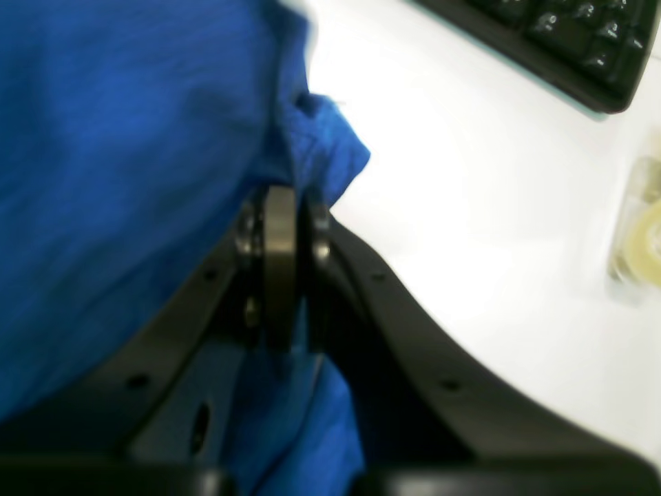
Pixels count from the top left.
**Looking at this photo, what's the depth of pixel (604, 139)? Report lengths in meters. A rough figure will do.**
0.26

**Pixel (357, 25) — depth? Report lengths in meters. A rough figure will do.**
0.21

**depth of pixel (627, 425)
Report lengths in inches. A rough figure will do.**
11

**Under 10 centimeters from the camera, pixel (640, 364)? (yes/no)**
no

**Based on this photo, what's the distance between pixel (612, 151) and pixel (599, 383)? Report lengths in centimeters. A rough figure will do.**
15

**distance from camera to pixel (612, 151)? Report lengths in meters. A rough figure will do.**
0.26

